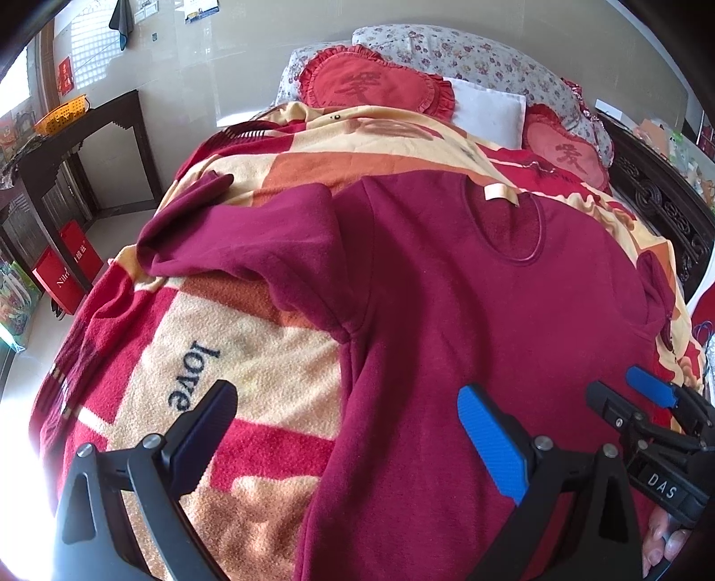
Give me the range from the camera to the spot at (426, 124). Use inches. 15.7 in
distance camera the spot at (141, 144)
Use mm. 1039 mm
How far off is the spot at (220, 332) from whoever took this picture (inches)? 7.4 in
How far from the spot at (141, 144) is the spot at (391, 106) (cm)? 143.9 cm
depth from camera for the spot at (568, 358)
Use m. 0.179 m
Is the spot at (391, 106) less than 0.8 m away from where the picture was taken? yes
